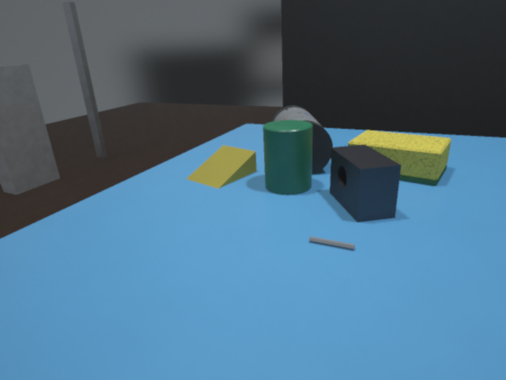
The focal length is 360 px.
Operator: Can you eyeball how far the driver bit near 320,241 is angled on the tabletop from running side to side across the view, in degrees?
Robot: 25°
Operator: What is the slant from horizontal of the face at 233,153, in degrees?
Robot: 21°
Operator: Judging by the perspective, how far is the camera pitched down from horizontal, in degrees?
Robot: 23°
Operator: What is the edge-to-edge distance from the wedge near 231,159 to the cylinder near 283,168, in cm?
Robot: 3.5 cm
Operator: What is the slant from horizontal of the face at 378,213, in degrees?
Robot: 90°
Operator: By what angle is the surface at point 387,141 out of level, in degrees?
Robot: 0°
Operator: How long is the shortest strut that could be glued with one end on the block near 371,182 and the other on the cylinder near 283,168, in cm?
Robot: 2.2 cm
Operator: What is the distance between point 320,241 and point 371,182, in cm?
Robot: 6.8 cm
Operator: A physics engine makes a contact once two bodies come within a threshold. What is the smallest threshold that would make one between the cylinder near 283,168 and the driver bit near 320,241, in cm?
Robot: 9.2 cm
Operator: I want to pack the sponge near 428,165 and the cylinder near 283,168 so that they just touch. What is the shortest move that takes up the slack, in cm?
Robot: 5.6 cm
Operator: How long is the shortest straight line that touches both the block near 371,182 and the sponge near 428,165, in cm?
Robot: 4.3 cm
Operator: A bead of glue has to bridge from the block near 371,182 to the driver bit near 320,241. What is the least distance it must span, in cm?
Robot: 4.2 cm
